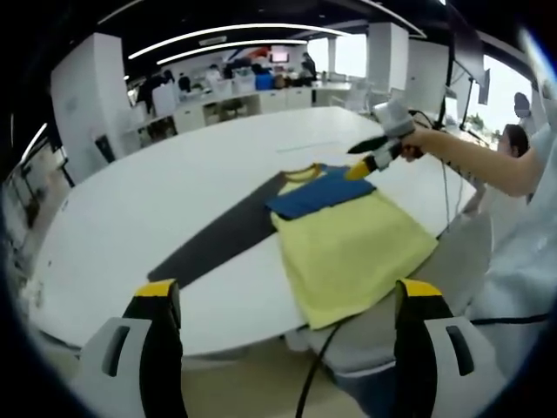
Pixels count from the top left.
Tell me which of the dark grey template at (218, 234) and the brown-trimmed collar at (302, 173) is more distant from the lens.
brown-trimmed collar
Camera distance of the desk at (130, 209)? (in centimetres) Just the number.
48.1
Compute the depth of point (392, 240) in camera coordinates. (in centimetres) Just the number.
36.5
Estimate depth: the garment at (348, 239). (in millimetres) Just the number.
378
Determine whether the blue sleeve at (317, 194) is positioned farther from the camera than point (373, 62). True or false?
False
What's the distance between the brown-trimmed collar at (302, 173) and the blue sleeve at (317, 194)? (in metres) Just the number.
0.112
